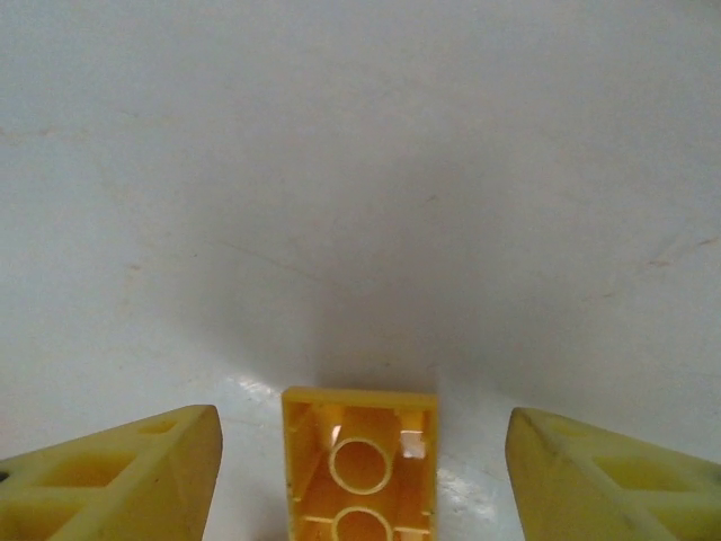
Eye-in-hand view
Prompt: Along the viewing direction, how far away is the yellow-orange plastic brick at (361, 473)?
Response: 0.094 meters

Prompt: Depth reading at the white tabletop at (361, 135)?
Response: 0.102 meters

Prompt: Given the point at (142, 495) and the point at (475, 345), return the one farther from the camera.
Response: the point at (475, 345)

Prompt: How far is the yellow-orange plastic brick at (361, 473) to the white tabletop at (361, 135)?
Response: 0.075 meters

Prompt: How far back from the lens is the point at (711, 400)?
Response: 0.098 meters

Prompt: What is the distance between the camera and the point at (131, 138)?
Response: 0.112 meters

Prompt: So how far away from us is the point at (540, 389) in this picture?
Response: 0.104 meters

